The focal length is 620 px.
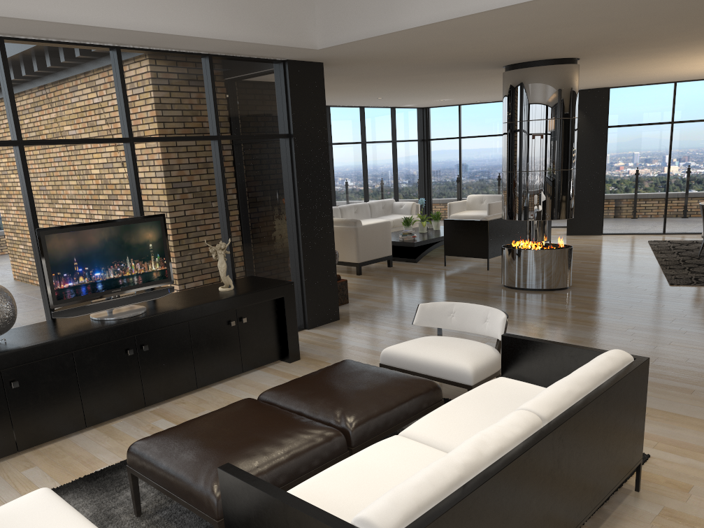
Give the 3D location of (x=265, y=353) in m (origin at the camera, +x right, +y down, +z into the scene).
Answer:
(-0.78, 0.80, 5.48)

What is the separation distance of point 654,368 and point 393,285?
13.8 ft

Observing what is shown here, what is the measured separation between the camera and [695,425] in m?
3.91

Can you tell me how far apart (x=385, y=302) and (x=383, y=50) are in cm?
302

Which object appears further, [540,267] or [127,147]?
[540,267]

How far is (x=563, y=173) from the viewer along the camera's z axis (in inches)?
298

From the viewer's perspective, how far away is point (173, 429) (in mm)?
3173

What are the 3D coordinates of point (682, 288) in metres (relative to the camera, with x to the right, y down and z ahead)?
(4.04, 0.30, 7.57)

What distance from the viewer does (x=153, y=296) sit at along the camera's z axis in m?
4.89

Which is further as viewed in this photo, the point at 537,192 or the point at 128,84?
the point at 537,192

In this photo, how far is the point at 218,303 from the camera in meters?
4.98

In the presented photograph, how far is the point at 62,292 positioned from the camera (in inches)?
172

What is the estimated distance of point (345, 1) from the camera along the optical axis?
5.44 meters

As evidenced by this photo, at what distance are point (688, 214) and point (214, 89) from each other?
966 cm

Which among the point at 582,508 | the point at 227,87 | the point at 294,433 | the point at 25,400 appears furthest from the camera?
the point at 227,87

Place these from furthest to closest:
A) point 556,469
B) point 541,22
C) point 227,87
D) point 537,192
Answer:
point 537,192, point 227,87, point 541,22, point 556,469

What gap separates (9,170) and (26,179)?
12 cm

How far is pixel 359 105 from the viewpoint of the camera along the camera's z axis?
1253 cm

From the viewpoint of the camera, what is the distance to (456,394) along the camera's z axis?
4.65 meters

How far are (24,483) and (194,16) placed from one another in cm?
349

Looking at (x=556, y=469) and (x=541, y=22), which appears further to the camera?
(x=541, y=22)

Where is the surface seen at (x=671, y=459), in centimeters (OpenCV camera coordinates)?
(185, 113, 349)

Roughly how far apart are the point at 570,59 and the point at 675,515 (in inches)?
227
